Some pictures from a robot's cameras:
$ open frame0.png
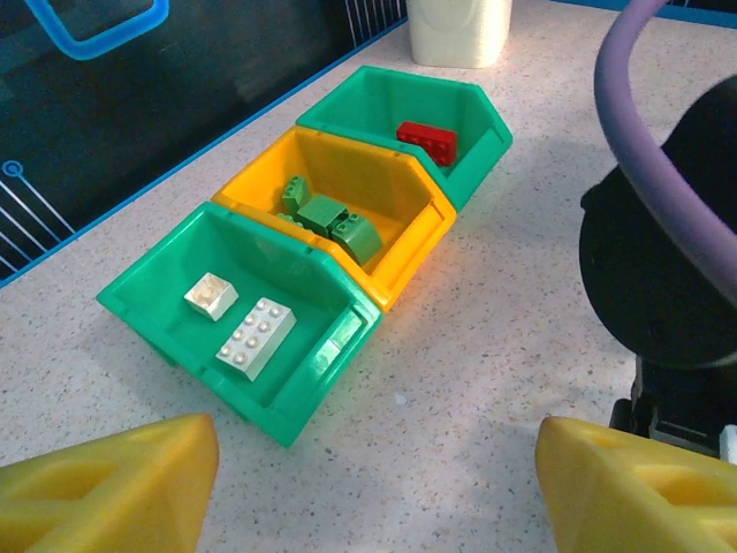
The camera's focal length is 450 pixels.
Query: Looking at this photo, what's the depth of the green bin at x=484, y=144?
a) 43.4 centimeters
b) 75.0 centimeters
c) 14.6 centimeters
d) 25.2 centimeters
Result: a
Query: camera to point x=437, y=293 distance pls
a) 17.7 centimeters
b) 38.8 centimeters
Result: b
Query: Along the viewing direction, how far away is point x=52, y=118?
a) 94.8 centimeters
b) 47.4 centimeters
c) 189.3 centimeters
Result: b
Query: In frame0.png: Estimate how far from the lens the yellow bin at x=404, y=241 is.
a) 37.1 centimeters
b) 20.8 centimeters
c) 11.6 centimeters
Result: a
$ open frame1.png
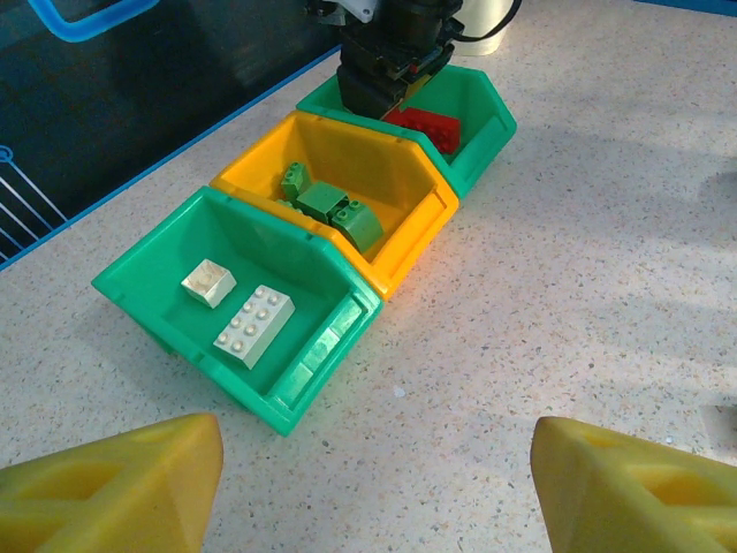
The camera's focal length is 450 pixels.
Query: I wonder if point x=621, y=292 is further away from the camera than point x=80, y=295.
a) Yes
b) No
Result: b
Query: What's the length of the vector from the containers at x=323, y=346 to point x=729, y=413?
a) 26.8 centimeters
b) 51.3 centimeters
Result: a
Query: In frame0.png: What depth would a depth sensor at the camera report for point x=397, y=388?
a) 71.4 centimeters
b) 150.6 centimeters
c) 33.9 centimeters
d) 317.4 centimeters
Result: c
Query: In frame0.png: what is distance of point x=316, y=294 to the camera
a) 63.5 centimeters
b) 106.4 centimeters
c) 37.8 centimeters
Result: c
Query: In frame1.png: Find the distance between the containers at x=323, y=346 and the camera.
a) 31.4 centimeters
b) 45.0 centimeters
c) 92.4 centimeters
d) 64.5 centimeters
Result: a
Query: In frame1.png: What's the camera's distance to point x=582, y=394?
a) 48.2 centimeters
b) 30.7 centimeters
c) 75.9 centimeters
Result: b
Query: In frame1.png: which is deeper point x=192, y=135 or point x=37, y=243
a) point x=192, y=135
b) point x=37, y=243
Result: a
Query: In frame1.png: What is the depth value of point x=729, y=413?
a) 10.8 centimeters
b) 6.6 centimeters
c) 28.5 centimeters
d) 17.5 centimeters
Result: c
